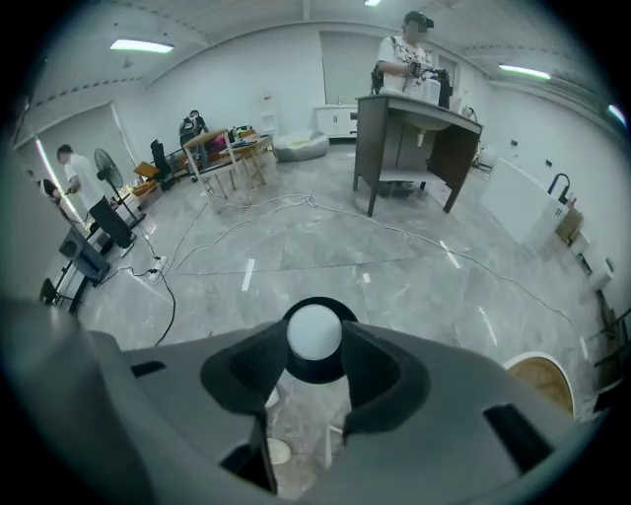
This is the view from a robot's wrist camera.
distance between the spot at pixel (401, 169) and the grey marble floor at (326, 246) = 991 millimetres
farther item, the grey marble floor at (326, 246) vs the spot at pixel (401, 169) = the spot at pixel (401, 169)
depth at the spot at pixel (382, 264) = 728 millimetres
